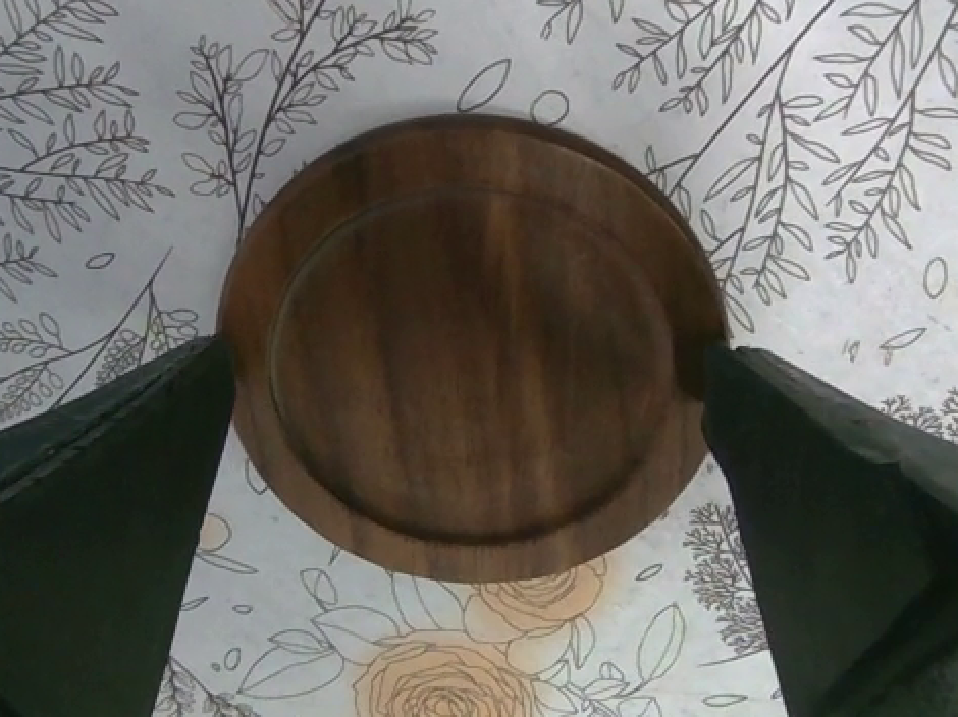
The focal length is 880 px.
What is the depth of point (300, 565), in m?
0.177
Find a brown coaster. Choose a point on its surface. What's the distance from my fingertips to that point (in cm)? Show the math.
Where the fingertips would meet: pixel (470, 368), depth ≈ 14.9 cm
Brown coaster: pixel (475, 308), depth ≈ 14.7 cm
Forward = object depth − fingertip depth = 14.7 − 14.9 = -0.2 cm
Right of the fingertips ≈ 0.1 cm
Down from the fingertips ≈ -1.0 cm
Distance = √(forward² + right² + down²) = √((-0.2)² + 0.1² + (-1.0)²) = 1.0 cm
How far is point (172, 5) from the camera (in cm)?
14.0
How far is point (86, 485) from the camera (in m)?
0.095
